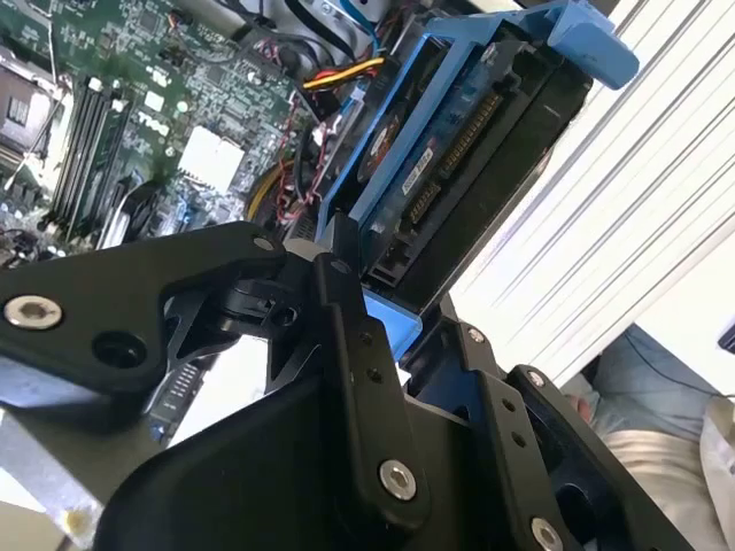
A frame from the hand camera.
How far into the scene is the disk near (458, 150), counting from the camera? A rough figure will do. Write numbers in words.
Twelve centimetres

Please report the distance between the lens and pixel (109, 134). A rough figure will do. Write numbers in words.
Thirty-seven centimetres

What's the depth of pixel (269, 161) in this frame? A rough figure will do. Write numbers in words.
Thirty-nine centimetres

